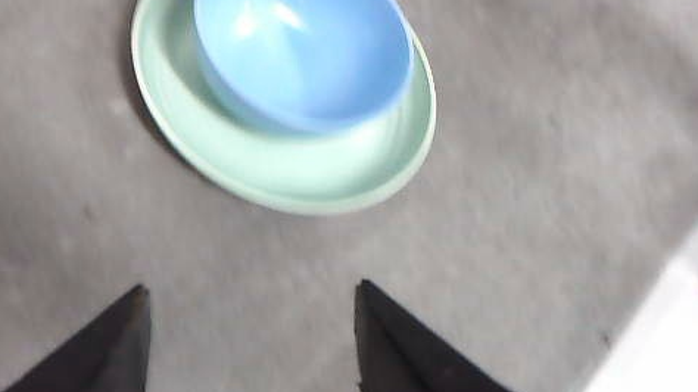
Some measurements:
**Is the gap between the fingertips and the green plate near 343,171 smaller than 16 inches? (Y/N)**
Y

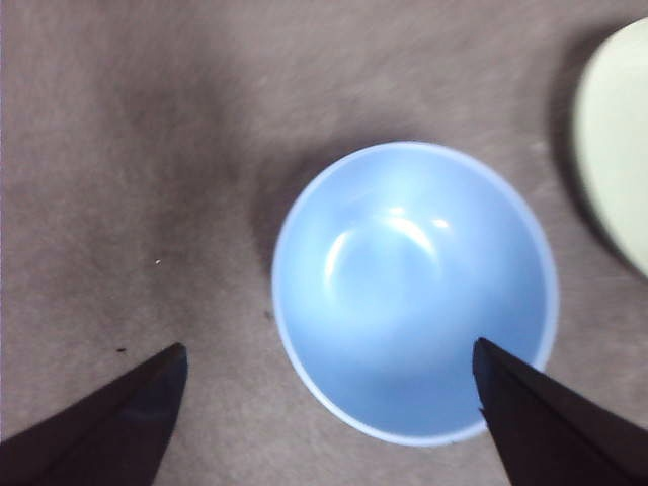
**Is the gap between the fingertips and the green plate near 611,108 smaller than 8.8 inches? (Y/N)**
N

